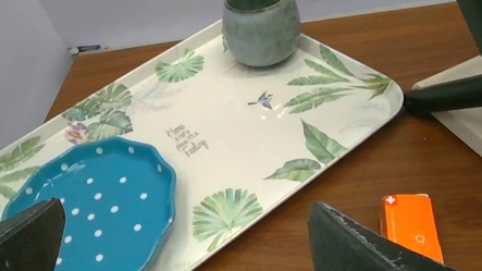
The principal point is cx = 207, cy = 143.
[request] Assuming the axes x right, y down, z forward, what is the location of the round grey-green glazed mug in inches relative to the camera?
[reply] (2.4, -5.8, 19.0)
